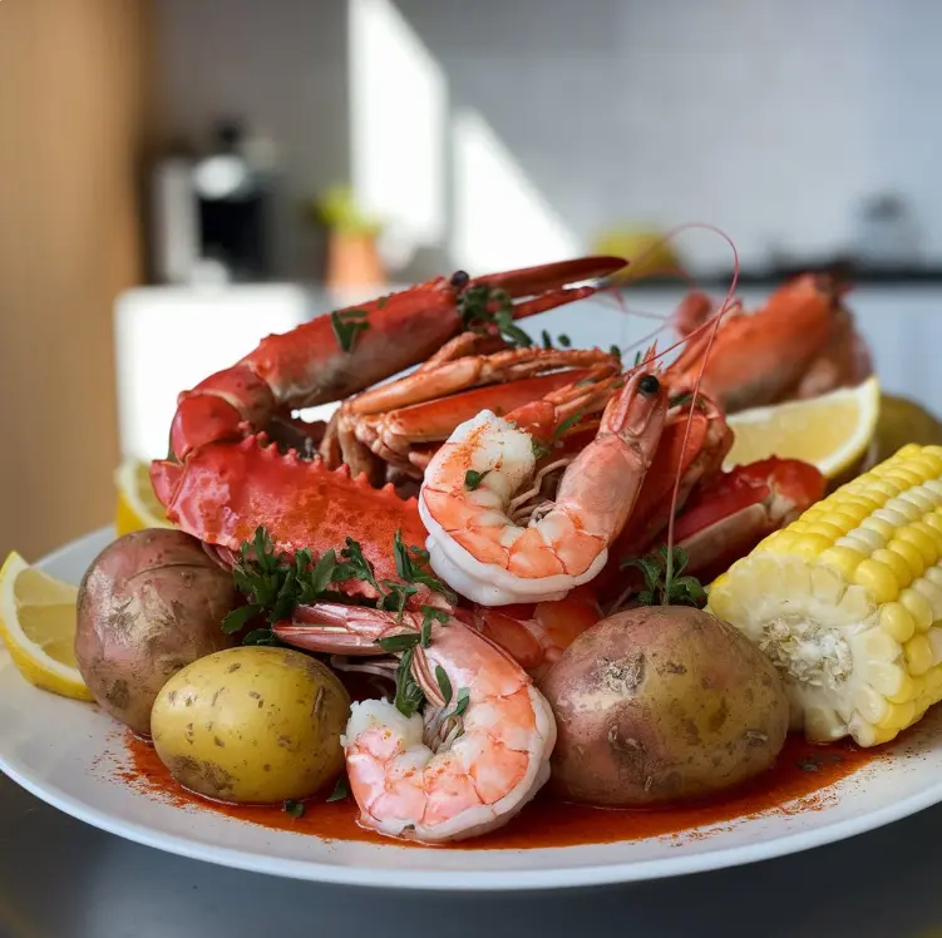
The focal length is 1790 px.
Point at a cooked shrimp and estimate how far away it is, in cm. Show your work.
Pixel: (439, 741)
Endpoints: (336, 606), (512, 816)
Size in the image = √((512 - 336)² + (816 - 606)²) = 274 px
True size ≈ 7.2 cm
Distance from the camera = focal length · true size / size in the image = 1790 · 7.2 / 274 = 47.0 cm
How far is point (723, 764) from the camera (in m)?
0.481
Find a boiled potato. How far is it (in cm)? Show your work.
Pixel: (661, 709)
Endpoints: (558, 726), (784, 689)
Size in the image = √((784 - 558)² + (726 - 689)²) = 229 px
True size ≈ 6.2 cm
Distance from the camera = focal length · true size / size in the image = 1790 · 6.2 / 229 = 48.5 cm
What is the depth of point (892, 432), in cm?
76.4
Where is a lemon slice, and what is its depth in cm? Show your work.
Pixel: (809, 429)
Endpoints: (733, 444), (878, 416)
Size in the image = √((878 - 733)² + (444 - 416)²) = 148 px
True size ≈ 5.8 cm
Distance from the camera = focal length · true size / size in the image = 1790 · 5.8 / 148 = 70.1 cm
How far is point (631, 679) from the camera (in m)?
0.483
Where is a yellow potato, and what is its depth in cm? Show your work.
Pixel: (251, 724)
Endpoints: (151, 726), (344, 724)
Size in the image = √((344 - 151)² + (726 - 724)²) = 193 px
True size ≈ 5.3 cm
Distance from the camera = focal length · true size / size in the image = 1790 · 5.3 / 193 = 49.2 cm
